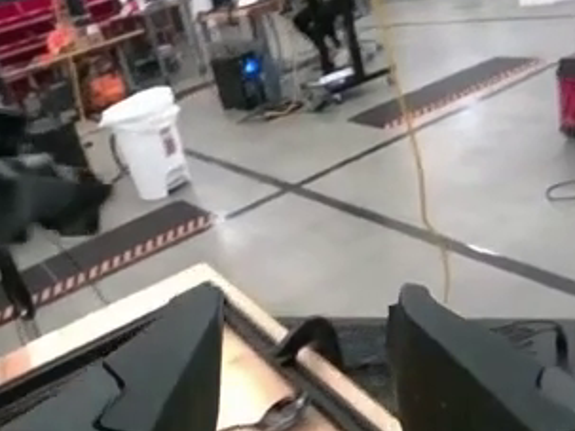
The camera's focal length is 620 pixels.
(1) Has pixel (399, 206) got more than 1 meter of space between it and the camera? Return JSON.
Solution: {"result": true}
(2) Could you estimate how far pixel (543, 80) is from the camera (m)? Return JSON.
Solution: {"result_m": 3.97}
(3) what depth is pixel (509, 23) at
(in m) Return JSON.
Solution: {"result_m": 5.29}
